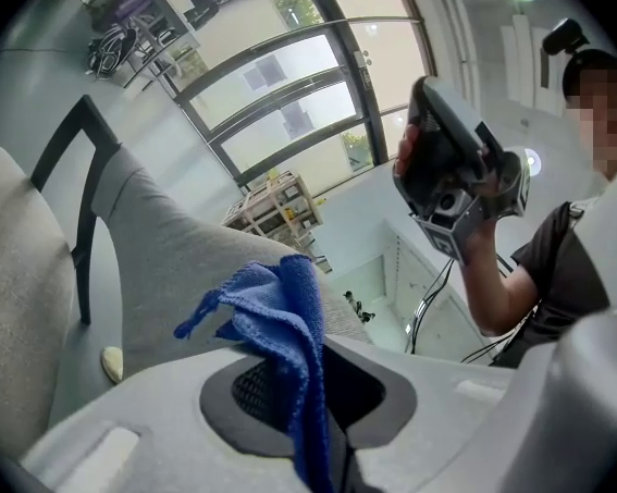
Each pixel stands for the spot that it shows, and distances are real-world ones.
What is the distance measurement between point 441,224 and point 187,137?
2.839m

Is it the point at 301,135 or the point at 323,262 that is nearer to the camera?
the point at 301,135

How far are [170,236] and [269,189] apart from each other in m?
1.538

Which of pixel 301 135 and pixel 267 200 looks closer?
pixel 267 200

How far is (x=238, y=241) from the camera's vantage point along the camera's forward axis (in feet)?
0.546

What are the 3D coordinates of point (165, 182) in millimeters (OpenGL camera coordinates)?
(-1850, 859, -1673)

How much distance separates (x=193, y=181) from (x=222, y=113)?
1092 mm

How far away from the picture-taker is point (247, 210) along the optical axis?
1511mm

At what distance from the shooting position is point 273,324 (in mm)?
82

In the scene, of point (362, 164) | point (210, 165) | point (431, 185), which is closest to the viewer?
point (431, 185)

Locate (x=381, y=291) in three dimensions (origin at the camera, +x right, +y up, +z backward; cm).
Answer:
(270.1, -163.8, -564.0)

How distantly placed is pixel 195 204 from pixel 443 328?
214.02 inches

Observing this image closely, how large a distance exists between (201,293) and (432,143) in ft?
0.916

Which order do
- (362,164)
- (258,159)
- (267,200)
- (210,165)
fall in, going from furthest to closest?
(362,164), (258,159), (210,165), (267,200)

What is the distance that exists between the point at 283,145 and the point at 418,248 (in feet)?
9.972

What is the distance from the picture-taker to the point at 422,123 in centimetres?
12.4

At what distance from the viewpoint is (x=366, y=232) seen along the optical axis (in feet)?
11.570

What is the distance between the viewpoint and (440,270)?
2.394 metres

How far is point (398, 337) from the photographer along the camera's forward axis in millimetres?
5119

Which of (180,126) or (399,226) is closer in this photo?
(180,126)

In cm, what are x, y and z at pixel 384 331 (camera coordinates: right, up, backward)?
(292.9, -323.7, -549.7)

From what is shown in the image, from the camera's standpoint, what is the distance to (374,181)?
2823 millimetres

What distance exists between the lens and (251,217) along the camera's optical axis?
1556mm
